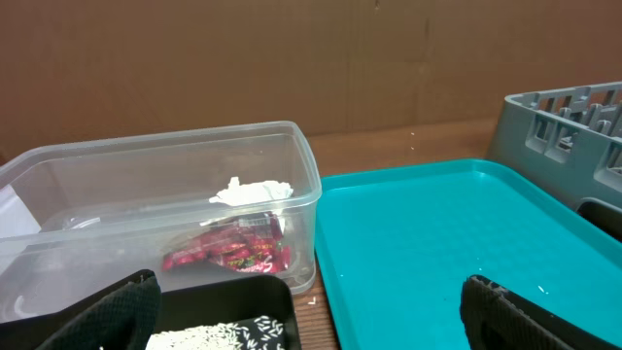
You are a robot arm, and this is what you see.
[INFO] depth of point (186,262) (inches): 10
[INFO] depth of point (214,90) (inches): 22
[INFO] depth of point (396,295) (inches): 11
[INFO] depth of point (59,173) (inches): 15
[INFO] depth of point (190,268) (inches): 10
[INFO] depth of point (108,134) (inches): 23
